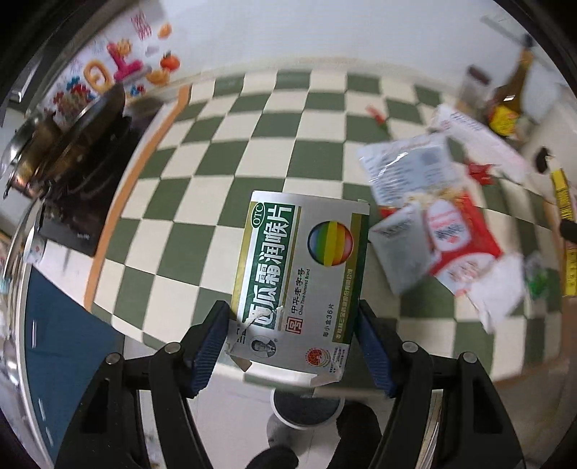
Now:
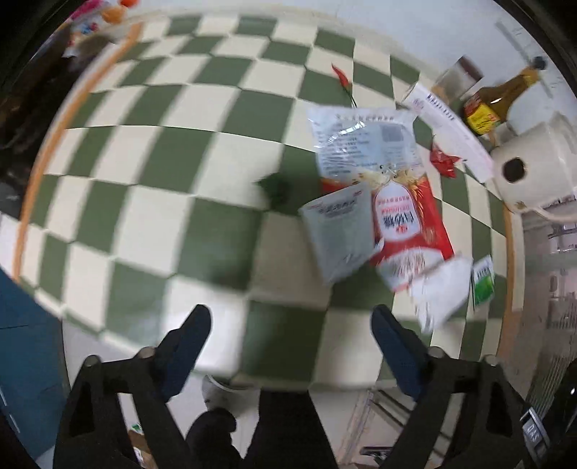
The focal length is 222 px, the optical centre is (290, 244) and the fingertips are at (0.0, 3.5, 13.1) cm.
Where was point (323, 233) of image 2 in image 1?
[387, 251]
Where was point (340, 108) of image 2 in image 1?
[383, 143]
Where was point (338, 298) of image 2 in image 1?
[407, 307]
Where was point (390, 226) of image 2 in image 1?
[443, 238]
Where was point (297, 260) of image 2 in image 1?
[370, 278]
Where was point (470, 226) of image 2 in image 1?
[514, 226]
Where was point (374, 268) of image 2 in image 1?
[435, 277]
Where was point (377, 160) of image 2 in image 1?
[422, 183]
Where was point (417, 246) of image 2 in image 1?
[469, 252]
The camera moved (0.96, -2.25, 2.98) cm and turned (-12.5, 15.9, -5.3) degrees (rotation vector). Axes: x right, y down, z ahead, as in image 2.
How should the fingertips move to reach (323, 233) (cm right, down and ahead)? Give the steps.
Same point in image 1: (387, 251)
Lens distortion: too large to triangulate
Depth by eye ≈ 18.8 cm
Right of the camera = (x − centre x) × depth / focal length = (323 − 290) × 18.8 / 222 = 2.8 cm
Down from the camera = (y − centre y) × depth / focal length = (233 − 244) × 18.8 / 222 = -0.9 cm
From the fingertips = (right, down, depth) − fingertips = (2.8, -0.9, 18.8) − (0.0, 3.5, 13.1) = (2.8, -4.4, 5.7) cm
Is that point where the fingertips would close? no
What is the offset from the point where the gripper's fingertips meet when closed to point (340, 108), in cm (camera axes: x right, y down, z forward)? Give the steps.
Same point in image 1: (383, 143)
Lens distortion: too large to triangulate
Depth by eye ≈ 21.1 cm
Right of the camera ≈ 5.7 cm
Down from the camera ≈ -15.4 cm
From the fingertips = (right, down, depth) − fingertips = (5.7, -15.4, 21.1) − (0.0, 3.5, 13.1) = (5.7, -18.9, 8.0) cm
Is that point where the fingertips would close? no
